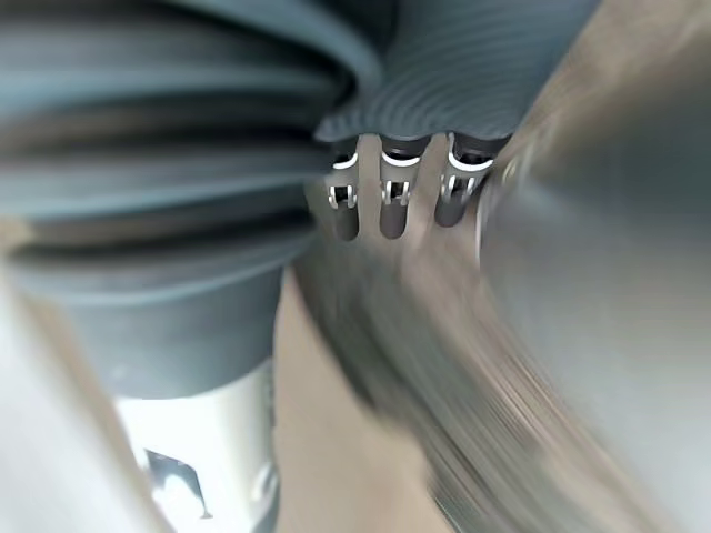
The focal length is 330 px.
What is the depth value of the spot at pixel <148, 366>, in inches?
2.8 in.
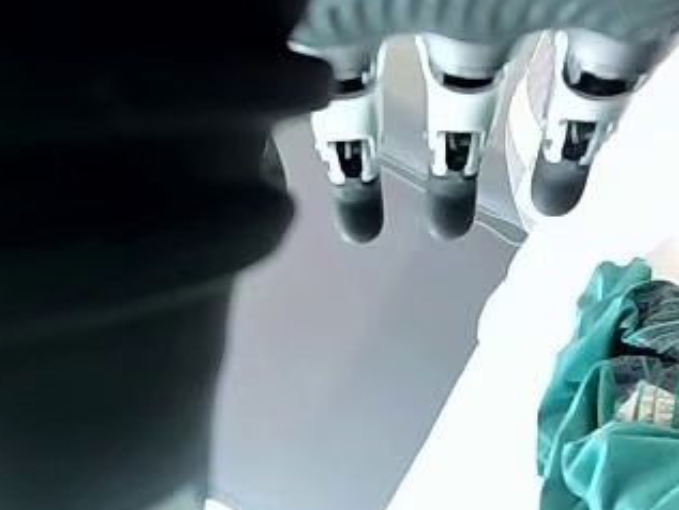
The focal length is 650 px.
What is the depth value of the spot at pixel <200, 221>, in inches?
2.5 in.
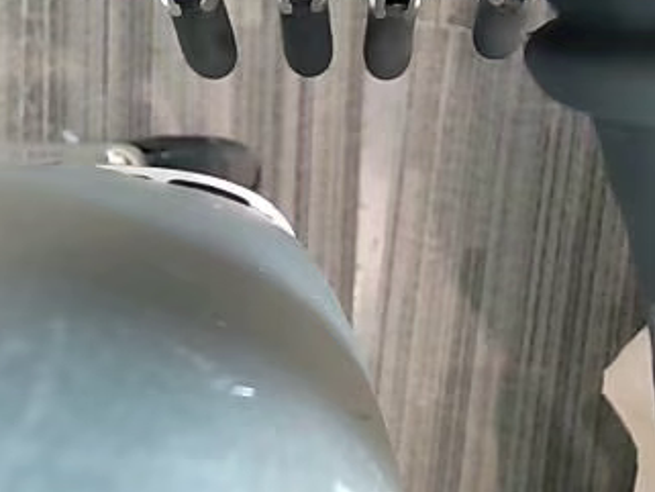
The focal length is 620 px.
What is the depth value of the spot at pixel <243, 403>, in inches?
4.6 in.
